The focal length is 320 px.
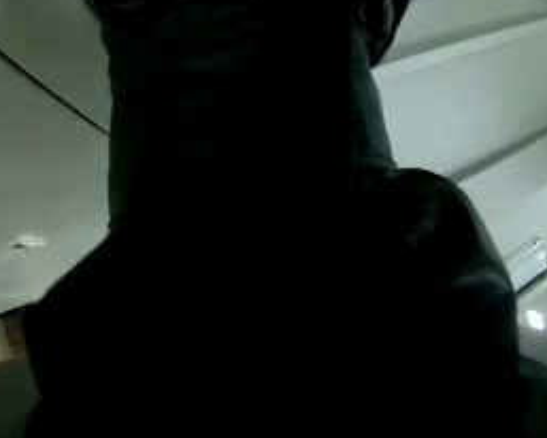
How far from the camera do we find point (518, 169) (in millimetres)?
219

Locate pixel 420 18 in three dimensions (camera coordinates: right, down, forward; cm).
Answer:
(11.1, -15.0, 19.7)

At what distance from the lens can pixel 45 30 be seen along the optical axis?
2.61 inches

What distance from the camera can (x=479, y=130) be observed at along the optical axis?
211 millimetres

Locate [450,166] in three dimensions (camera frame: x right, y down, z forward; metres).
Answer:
(0.129, -0.035, 0.213)

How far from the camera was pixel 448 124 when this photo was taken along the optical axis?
0.207 metres

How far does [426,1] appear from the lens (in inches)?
7.81

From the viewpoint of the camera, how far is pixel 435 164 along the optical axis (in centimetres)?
21.1

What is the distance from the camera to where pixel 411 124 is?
20.4cm

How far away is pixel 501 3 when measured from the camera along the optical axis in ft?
0.663

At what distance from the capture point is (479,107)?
0.208 metres
